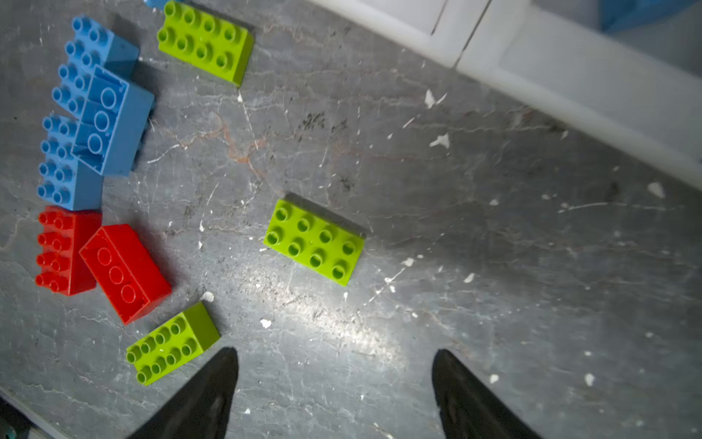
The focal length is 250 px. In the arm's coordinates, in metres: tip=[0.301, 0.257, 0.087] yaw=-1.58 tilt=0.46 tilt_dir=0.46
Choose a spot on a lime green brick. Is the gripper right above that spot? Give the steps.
Lime green brick: pixel (318, 244)
Going straight down, the gripper lands at: (357, 291)
Error right in the image ~ -0.025 m
Error up in the image ~ 0.032 m
Image right, in the arm's axes = (cos(yaw), sin(yaw)) = (cos(-1.58), sin(-1.58)) = (-0.009, -1.000)
Image up, in the arm's axes = (-sin(yaw), cos(yaw)) = (1.000, -0.009)
Move = error right * image right + error up * image up = -0.025 * (-0.009, -1.000) + 0.032 * (1.000, -0.009) = (0.032, 0.025) m
New position = tip + move = (0.301, 0.257) + (0.032, 0.025) = (0.333, 0.282) m
Length of the move = sqrt(0.032**2 + 0.025**2) = 0.041 m
Lined up (within 0.02 m)? 0.041 >= 0.02, so no
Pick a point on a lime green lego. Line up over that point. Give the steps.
Lime green lego: pixel (203, 40)
Going straight down, the gripper lands at: (357, 291)
Error right in the image ~ -0.102 m
Error up in the image ~ 0.159 m
Image right, in the arm's axes = (cos(yaw), sin(yaw)) = (cos(-1.58), sin(-1.58)) = (-0.009, -1.000)
Image up, in the arm's axes = (-sin(yaw), cos(yaw)) = (1.000, -0.009)
Move = error right * image right + error up * image up = -0.102 * (-0.009, -1.000) + 0.159 * (1.000, -0.009) = (0.160, 0.101) m
New position = tip + move = (0.301, 0.257) + (0.160, 0.101) = (0.461, 0.358) m
Length of the move = sqrt(0.160**2 + 0.101**2) = 0.189 m
Lined up already (within 0.02 m)? 0.189 >= 0.02, so no
